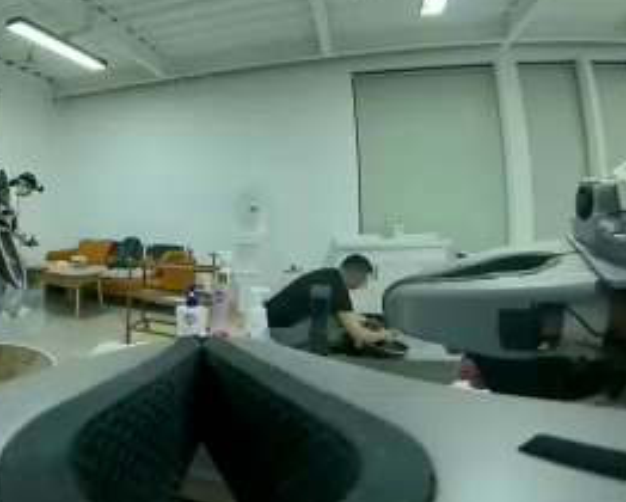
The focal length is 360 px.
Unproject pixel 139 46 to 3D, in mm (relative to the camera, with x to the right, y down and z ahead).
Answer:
(-1729, -2122, 3059)

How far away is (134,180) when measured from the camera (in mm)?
4037

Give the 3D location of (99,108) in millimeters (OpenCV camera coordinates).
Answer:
(-2789, -1846, 3960)

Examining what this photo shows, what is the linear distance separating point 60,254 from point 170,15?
9.965 feet

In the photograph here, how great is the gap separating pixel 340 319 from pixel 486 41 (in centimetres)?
311.6

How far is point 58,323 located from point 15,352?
181.6cm

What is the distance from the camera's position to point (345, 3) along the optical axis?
2863 millimetres

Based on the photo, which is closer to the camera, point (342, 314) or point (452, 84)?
point (342, 314)

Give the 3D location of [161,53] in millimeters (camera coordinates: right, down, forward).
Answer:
(-1650, -2243, 3454)

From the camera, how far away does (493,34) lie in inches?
133.22

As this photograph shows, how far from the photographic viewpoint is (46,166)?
3991 mm

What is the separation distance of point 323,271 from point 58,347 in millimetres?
2140

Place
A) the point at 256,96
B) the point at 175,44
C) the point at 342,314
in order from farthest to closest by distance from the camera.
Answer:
1. the point at 256,96
2. the point at 175,44
3. the point at 342,314

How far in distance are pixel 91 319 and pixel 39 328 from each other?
548mm

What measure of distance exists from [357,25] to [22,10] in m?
3.324

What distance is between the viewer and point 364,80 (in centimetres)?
381.3

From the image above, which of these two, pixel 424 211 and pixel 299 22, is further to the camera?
pixel 424 211

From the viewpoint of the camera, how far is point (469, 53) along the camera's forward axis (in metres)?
3.643

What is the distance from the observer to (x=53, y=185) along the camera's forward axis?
4122 mm

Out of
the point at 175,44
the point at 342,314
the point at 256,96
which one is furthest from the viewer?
the point at 256,96

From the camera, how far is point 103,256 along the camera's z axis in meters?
3.931

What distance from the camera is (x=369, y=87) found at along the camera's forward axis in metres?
3.817
